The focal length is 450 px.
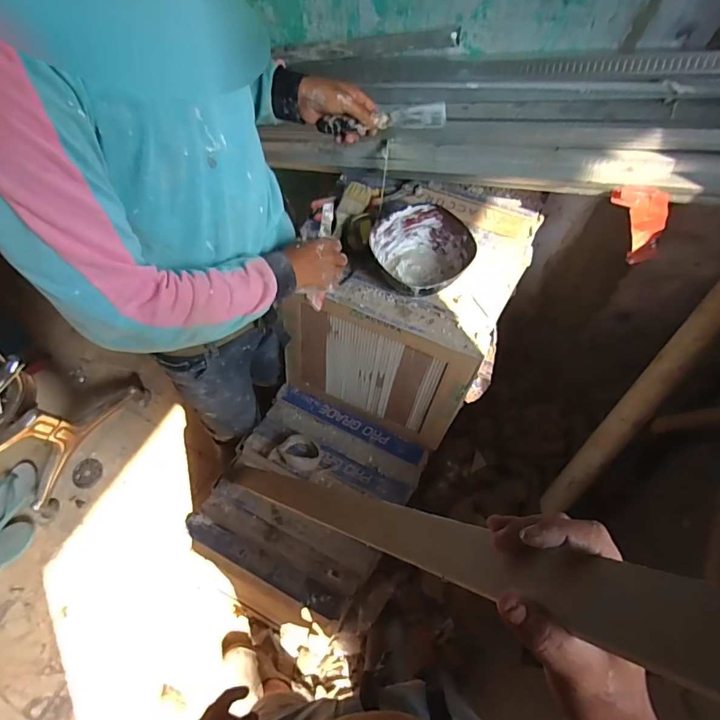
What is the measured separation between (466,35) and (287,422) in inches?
35.36

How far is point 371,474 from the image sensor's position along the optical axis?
1083 millimetres

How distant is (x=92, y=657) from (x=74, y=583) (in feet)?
0.720

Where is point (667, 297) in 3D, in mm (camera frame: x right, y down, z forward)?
(756, -154, 1103)

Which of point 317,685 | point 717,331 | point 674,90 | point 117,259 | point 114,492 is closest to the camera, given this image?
point 117,259

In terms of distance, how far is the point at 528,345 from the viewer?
1.470 metres

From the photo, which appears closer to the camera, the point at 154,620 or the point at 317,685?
the point at 317,685

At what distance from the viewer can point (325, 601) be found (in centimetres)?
98.5

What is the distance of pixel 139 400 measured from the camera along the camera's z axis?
160.2cm

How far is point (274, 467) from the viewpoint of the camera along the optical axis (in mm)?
1087

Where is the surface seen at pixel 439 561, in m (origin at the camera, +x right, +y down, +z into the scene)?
(0.067, 0.168, 0.375)

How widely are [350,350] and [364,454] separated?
311mm

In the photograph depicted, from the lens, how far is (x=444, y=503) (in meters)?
1.401

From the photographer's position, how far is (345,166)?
3.045 feet

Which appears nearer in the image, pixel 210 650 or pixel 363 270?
pixel 363 270

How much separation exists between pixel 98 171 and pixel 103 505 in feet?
4.579

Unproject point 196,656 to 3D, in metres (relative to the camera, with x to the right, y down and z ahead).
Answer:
(-0.472, 0.852, 1.292)

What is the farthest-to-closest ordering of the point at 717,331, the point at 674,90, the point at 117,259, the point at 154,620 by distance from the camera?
the point at 154,620 → the point at 717,331 → the point at 674,90 → the point at 117,259

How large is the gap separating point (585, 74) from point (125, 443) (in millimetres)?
1633

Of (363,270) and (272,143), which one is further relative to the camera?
(272,143)

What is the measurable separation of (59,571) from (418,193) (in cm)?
153.3

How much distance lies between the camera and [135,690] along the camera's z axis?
1.267 metres

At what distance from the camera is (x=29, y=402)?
1270 mm
